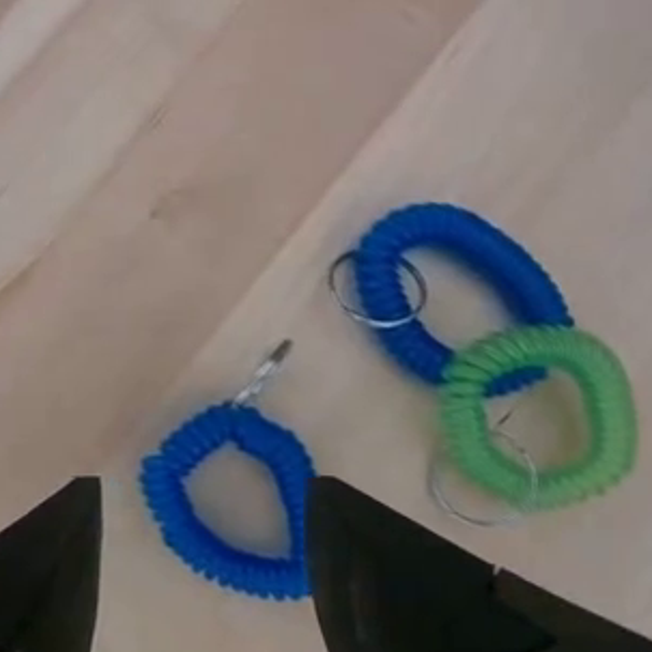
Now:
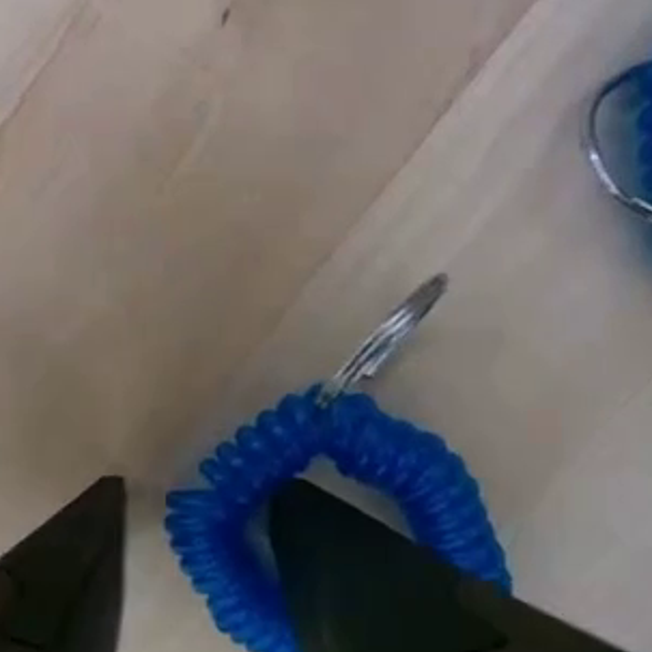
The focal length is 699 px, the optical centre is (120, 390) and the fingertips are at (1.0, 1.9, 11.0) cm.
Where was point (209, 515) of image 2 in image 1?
[158, 469]
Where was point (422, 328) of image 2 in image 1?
[281, 368]
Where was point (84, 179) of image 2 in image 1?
[78, 291]
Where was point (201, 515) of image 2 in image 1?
[161, 470]
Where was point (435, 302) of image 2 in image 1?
[284, 355]
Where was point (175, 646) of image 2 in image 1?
[140, 555]
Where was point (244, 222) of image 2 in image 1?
[166, 316]
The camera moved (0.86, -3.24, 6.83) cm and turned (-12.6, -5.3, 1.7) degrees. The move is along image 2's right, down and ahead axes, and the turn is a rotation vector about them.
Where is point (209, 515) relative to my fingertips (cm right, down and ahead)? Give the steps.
In image 1: (158, 469)
Lens distortion: small
With the camera's turn undone = (158, 469) rotated by (12.6, 5.3, -1.7) degrees = (224, 312)
Shift in y = 312 − 515 = -203 px
Pixels from centre = 312 − 390 = -78 px
Depth = (focal length × move down − pixels from centre × move ahead) / shift = (699 × (-3.24) − (-78) × 6.83) / (-203) = (-2264.76 − (-532.74)) / (-203) = -1732.02 / (-203) = 8.5 cm
Right of the camera = (x − centre x) × depth / focal length = (209 − 120) × 8.5 / 699 = 1.1 cm
Down from the camera = (y − centre y) × depth / focal length = (515 − 390) × 8.5 / 699 = 1.5 cm
Offset = (right, down, depth) − fingertips = (1.1, 1.5, 8.5) − (1.0, 1.9, 11.0) = (0.1, -0.4, -2.5) cm
Would closing now pinch that exact spot? maybe
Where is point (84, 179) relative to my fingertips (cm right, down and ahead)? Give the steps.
In image 1: (78, 291)
Lens distortion: small
With the camera's turn undone = (78, 291) rotated by (12.6, 5.3, -1.7) degrees = (137, 127)
Shift in x = 137 − 84 = 53 px
Pixels from centre = 137 − 120 = 17 px
Depth = (focal length × move right − pixels from centre × move ahead) / shift = (699 × 0.86 − 17 × 6.83) / 53 = (601.14 − 116.11) / 53 = 485.03 / 53 = 9.2 cm
Right of the camera = (x − centre x) × depth / focal length = (84 − 120) × 9.2 / 699 = -0.5 cm
Down from the camera = (y − centre y) × depth / focal length = (179 − 390) × 9.2 / 699 = -2.8 cm
Offset = (right, down, depth) − fingertips = (-0.5, -2.8, 9.2) − (1.0, 1.9, 11.0) = (-1.5, -4.7, -1.8) cm
Would closing now pinch that exact spot? no
